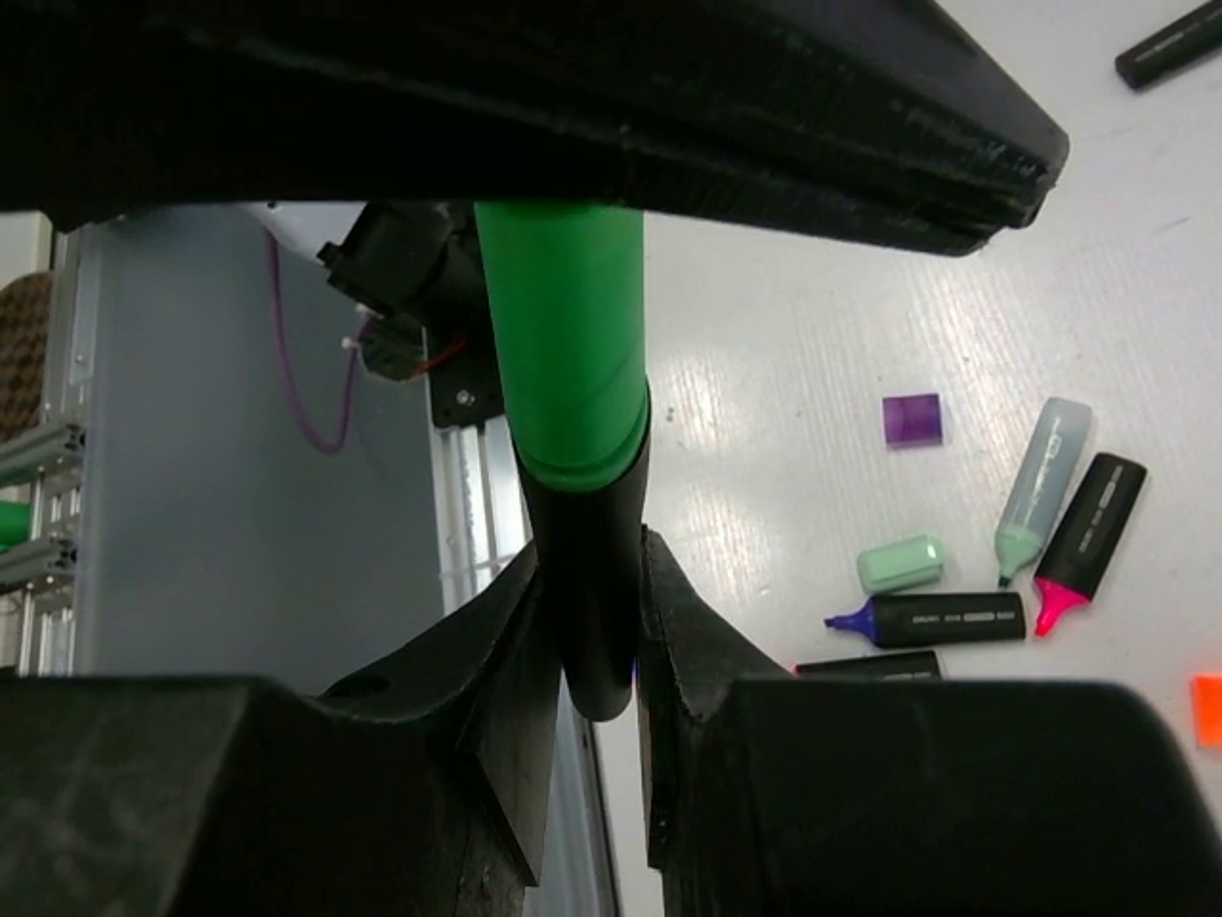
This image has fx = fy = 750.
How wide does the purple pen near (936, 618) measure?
2.7 centimetres
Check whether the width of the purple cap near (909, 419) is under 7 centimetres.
Yes
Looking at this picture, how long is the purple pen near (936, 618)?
9.8 centimetres
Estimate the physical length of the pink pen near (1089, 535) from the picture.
9.7 centimetres
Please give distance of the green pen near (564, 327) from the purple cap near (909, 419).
38.8 centimetres
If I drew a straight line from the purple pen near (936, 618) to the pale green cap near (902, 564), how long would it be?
3.2 centimetres
